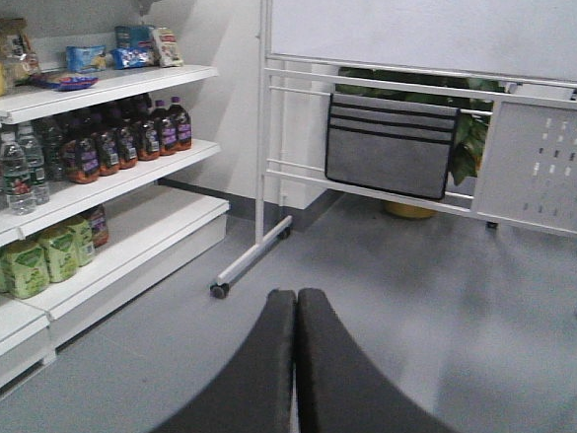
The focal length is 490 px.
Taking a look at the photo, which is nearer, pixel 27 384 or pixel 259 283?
pixel 27 384

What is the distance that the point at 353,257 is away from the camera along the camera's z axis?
6.665 feet

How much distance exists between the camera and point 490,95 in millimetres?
1330

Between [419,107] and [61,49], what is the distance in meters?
1.208

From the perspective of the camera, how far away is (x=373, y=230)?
2.275m

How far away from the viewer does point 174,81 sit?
165.8 centimetres

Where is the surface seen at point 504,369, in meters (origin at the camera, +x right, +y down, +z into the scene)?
(0.579, 0.410, 1.324)

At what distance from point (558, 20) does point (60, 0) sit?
1.501 m

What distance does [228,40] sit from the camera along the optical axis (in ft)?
6.601

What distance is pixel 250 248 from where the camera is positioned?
2.080m

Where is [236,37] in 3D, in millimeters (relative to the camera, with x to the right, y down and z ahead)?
(-214, -732, 1990)

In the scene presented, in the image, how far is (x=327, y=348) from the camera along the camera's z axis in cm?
8.8

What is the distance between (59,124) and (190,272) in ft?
2.291

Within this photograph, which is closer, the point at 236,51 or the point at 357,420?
the point at 357,420

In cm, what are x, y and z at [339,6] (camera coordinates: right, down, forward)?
(15.1, -62.1, 143.0)

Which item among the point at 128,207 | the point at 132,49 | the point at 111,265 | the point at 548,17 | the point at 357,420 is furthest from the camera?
the point at 128,207

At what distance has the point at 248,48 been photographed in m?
1.986

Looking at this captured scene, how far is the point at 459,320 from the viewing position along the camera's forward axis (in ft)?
4.912

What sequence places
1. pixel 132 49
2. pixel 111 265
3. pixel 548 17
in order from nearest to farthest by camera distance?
pixel 548 17 → pixel 111 265 → pixel 132 49

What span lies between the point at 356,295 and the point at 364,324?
168mm

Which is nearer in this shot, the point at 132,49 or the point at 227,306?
the point at 227,306

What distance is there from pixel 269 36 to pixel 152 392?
1118mm

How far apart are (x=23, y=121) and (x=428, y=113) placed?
1.080 meters
